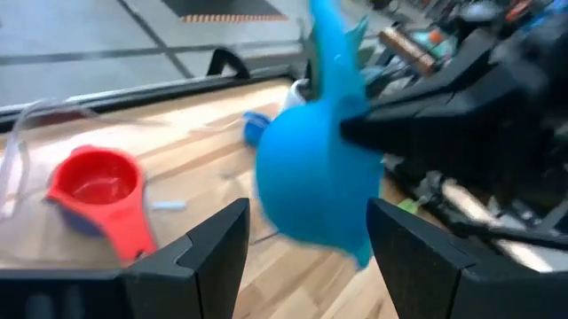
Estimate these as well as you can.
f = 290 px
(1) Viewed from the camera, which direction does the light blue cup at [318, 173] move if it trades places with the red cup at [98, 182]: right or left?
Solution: Left
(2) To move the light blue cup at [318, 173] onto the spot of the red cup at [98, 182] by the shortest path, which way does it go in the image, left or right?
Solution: Left
